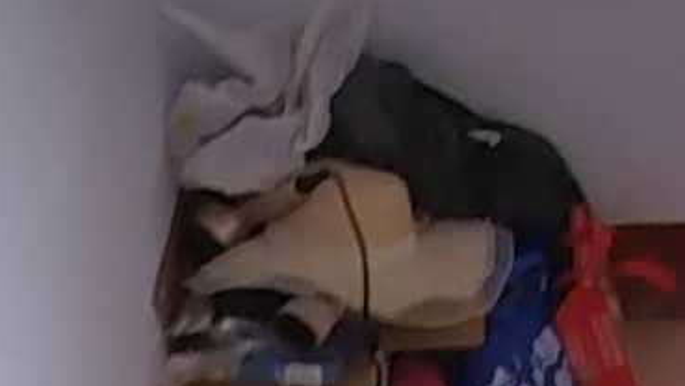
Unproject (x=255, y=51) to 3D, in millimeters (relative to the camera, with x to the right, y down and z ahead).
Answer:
(-114, -186, 1400)

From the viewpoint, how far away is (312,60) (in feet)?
4.769

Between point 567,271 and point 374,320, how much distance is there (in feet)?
1.049

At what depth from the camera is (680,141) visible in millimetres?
1525

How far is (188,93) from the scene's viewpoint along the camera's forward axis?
1.401 m

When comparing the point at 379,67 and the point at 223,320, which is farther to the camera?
the point at 379,67

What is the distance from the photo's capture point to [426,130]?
144.8 centimetres

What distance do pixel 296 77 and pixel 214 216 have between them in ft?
0.725

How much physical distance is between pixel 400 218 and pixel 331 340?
18.2 cm

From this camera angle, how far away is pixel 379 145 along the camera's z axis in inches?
55.47

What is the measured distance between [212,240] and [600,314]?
0.563 meters

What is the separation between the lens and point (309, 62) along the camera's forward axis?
145.2cm

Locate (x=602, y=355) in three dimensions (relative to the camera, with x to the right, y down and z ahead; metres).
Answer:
(0.377, 0.235, 1.566)

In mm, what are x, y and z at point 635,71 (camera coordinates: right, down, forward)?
(399, -166, 1467)

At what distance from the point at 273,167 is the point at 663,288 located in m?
0.617

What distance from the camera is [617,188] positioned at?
155.7 cm

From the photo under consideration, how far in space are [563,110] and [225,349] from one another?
0.583 meters

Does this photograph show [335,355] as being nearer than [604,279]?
Yes

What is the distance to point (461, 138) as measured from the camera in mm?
1468

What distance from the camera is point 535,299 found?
1445 millimetres
